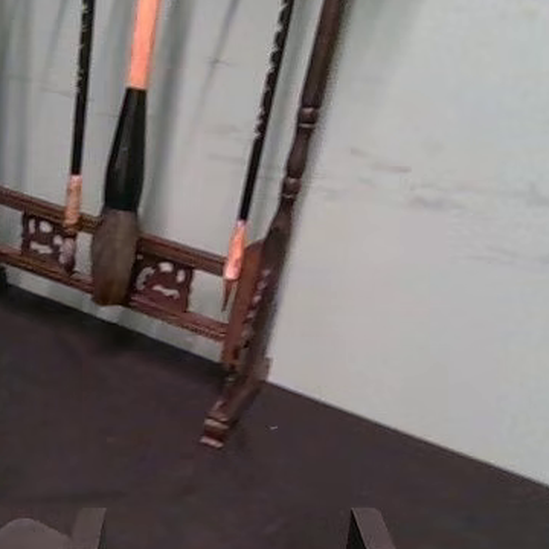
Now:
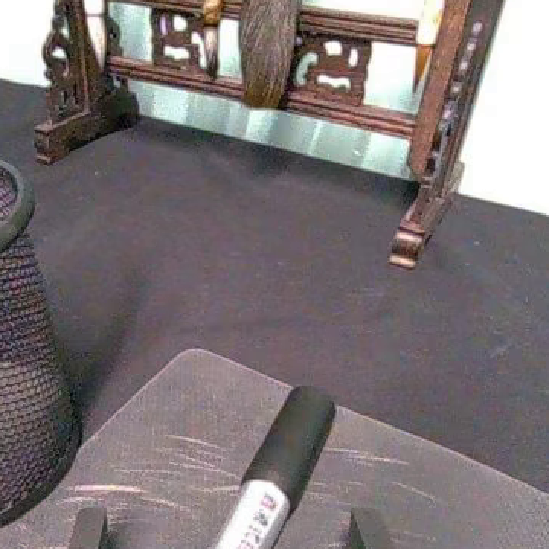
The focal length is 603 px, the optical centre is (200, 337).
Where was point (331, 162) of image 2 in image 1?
[168, 345]
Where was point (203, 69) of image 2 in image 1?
[62, 265]
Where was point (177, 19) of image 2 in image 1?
[44, 223]
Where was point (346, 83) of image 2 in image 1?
[175, 293]
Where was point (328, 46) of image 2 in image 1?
[161, 265]
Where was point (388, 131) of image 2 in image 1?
[205, 335]
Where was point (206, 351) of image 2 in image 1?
[33, 521]
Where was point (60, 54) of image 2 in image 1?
out of view
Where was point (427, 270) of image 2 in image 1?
[230, 451]
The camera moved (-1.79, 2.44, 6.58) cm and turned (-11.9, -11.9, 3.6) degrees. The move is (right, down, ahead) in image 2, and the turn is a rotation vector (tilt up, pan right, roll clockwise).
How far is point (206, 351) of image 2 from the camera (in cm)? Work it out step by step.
Match in image 1: (33, 521)
Lens distortion: small
With the camera's turn undone = (33, 521) rotated by (11.9, 11.9, -3.6) degrees = (174, 392)
Shift in y = 392 - 351 = 41 px
Pixels from centre = 392 - 337 = 55 px
Depth = (focal length * move down - pixels from centre * move ahead) / shift = (603 * 2.44 - 55 * 6.58) / 41 = (1471.32 - 361.9) / 41 = 1109.42 / 41 = 27.1 cm
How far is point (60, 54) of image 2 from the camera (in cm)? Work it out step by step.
Match in image 1: out of view, so can't triangulate
Estimated depth ≈ 40.2 cm
